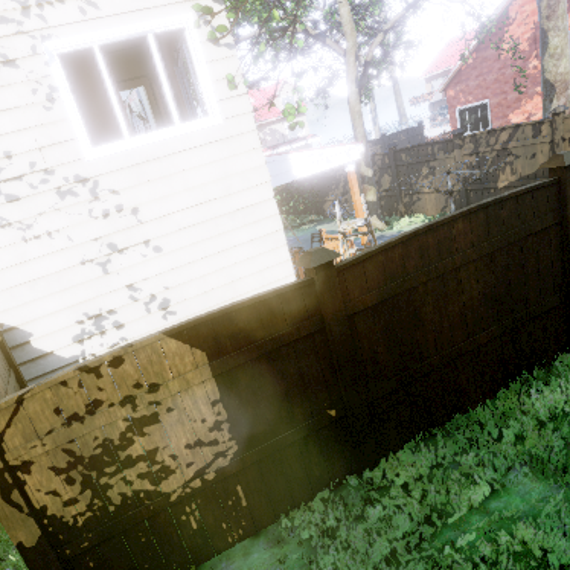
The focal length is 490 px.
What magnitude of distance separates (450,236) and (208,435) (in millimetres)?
3293

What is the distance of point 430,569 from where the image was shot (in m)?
3.88

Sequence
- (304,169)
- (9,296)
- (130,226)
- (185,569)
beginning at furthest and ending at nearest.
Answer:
(304,169) > (130,226) > (9,296) > (185,569)

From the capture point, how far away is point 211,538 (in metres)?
4.55

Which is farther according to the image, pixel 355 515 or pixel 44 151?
pixel 44 151

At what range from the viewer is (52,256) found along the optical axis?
6433 mm

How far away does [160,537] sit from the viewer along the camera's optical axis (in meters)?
4.31

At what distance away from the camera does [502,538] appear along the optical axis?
403cm

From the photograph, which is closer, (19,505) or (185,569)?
(19,505)

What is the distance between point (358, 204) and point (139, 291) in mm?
5765

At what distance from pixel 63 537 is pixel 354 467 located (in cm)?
302

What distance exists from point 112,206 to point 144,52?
5.27 metres

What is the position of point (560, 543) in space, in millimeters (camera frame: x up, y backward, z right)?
(-2047, -3770, 2162)

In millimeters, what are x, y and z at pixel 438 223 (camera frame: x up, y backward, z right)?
(613, -5334, 1581)

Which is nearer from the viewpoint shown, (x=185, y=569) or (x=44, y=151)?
(x=185, y=569)

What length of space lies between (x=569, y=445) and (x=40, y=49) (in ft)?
24.2

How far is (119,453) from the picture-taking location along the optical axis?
405cm

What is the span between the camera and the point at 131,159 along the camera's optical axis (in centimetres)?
678

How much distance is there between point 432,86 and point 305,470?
67108 mm

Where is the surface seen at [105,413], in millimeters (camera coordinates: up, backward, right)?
(-1098, -3952, -1528)

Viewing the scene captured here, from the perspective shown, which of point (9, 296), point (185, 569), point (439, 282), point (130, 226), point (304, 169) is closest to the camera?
point (185, 569)

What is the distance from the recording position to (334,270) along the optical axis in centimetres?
476

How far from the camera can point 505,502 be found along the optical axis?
4.46m
